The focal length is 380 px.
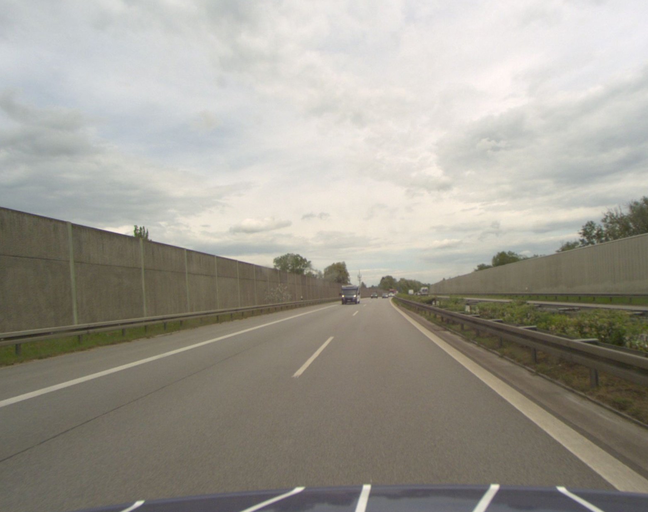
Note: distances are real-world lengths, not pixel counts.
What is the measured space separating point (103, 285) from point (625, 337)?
1696cm

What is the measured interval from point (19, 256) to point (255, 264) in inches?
859

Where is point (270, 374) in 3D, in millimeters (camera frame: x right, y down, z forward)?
(-1062, 2468, 7801)

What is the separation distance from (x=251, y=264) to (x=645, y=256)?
29.0m

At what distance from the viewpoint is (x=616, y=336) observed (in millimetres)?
5241

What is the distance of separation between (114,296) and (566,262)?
114 ft

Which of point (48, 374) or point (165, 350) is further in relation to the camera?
point (165, 350)

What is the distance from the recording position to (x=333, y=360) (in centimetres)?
915

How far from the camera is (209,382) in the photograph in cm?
736

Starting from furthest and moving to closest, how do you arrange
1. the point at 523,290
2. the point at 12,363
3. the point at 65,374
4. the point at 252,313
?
the point at 523,290 → the point at 252,313 → the point at 12,363 → the point at 65,374

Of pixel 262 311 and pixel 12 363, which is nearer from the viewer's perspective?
pixel 12 363

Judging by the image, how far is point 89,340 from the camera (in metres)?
13.8

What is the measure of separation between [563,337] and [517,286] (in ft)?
145

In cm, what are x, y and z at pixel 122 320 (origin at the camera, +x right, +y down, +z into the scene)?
(-824, 280, 1670)

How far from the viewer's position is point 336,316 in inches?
967

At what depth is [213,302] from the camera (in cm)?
2531

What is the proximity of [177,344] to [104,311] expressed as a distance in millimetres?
4329

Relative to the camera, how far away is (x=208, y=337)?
15.0 meters

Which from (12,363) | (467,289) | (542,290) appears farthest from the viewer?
(467,289)

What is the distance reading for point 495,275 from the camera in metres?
54.4

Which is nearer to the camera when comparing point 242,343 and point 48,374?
point 48,374

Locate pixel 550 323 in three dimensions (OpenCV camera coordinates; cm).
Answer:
(475, 141, 727)

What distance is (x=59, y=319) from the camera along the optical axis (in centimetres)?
1373
